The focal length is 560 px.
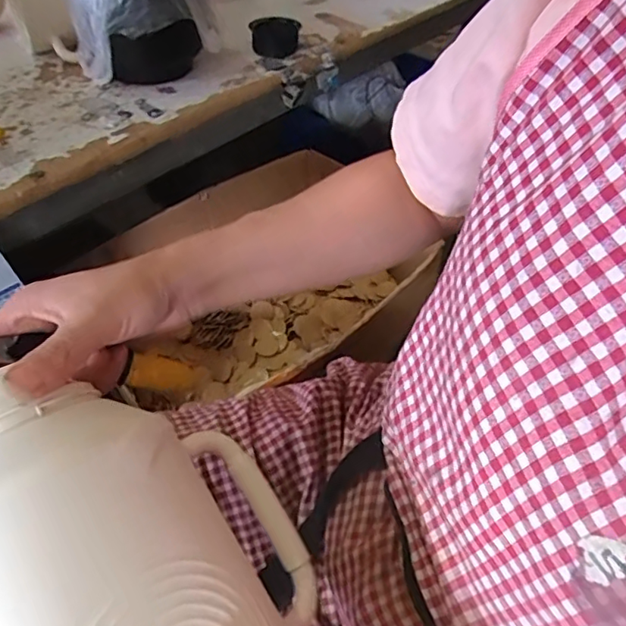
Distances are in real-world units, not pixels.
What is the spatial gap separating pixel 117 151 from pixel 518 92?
43.0cm

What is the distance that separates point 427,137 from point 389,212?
62 mm

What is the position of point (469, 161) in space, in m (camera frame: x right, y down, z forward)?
(0.093, -0.091, 0.339)

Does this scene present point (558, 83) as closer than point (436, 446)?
Yes

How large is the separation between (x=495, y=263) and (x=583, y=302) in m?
0.040

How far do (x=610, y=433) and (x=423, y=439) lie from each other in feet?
0.370

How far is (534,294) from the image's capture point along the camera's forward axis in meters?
0.220

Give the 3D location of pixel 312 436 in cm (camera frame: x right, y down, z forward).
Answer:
(-0.1, 9.7, 44.8)

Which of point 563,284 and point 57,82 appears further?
point 57,82

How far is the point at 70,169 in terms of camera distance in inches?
21.10

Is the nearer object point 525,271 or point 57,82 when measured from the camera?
point 525,271

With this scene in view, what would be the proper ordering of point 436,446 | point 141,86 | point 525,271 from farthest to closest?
1. point 141,86
2. point 436,446
3. point 525,271

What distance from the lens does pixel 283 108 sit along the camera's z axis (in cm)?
72.5

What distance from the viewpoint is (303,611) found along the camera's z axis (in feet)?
1.032

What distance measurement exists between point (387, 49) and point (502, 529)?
793mm

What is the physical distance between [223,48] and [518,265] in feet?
1.971

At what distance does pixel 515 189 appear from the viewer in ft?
0.801

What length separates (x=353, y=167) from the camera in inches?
16.25

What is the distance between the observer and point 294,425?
451 mm

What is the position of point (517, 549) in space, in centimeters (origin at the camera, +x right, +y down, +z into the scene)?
(7.9, 9.2, 23.1)

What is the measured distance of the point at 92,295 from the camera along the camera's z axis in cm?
29.8

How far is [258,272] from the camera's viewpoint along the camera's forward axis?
1.219 ft

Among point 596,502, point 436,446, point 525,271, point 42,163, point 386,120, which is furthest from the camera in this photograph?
point 386,120
